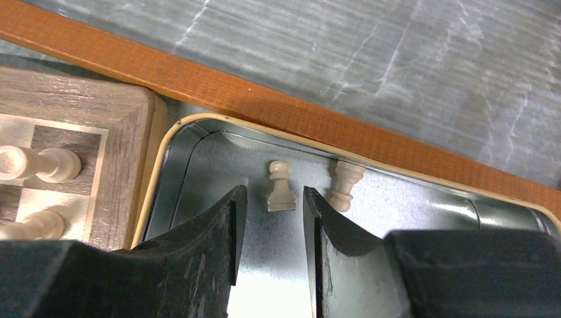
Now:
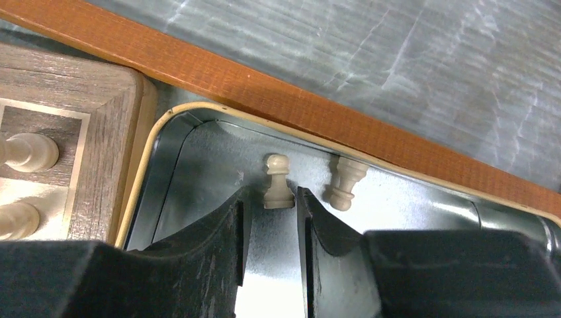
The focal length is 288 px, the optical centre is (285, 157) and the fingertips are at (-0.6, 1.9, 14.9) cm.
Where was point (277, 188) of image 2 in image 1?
[279, 192]
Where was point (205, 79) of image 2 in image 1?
[210, 94]
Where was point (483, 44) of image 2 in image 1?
[470, 51]
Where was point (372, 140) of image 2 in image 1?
[366, 144]
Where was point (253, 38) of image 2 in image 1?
[253, 55]
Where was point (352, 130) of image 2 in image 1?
[348, 135]
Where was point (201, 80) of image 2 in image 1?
[206, 95]
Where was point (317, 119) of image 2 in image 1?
[313, 126]
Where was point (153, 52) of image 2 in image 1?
[163, 71]
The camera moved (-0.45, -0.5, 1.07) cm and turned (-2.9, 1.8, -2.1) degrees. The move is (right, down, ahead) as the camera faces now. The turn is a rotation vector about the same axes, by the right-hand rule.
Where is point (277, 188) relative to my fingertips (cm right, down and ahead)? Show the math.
Match in image 1: (279, 192)
Lens distortion: small
Without the rotation = (279, 192) rotated by (2.9, -1.8, 2.1) degrees = (269, 177)
Disparity in y = 177 - 188 = -11 px
Pixels from centre = 177 - 157 = 20 px
Depth = (focal length × move down - pixels from centre × move ahead) / disparity = (288 × (-0.5) - 20 × 1.07) / (-11) = (-144 - 21.4) / (-11) = -165.4 / (-11) = 15.0 cm
Right of the camera = (x - centre x) × depth / focal length = (277 - 285) × 15.0 / 288 = -0.4 cm
Down from the camera = (y - centre y) × depth / focal length = (188 - 157) × 15.0 / 288 = 1.6 cm
Offset = (right, down, depth) - fingertips = (-0.4, 1.6, 15.0) - (-0.6, 1.9, 14.9) = (0.2, -0.3, 0.1) cm
Between the fingers? yes
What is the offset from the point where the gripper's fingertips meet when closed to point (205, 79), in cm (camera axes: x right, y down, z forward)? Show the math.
Match in image 1: (210, 94)
Lens distortion: small
Without the rotation = (210, 94) rotated by (2.9, -1.8, 2.1) degrees = (202, 75)
Disparity in y = 75 - 79 = -4 px, too small to triangulate
Depth ≈ 13.3 cm
Right of the camera = (x - centre x) × depth / focal length = (205 - 285) × 13.3 / 288 = -3.7 cm
Down from the camera = (y - centre y) × depth / focal length = (79 - 157) × 13.3 / 288 = -3.6 cm
Offset = (right, down, depth) - fingertips = (-3.7, -3.6, 13.3) - (-0.6, 1.9, 14.9) = (-3.1, -5.5, -1.6) cm
Between the fingers? no
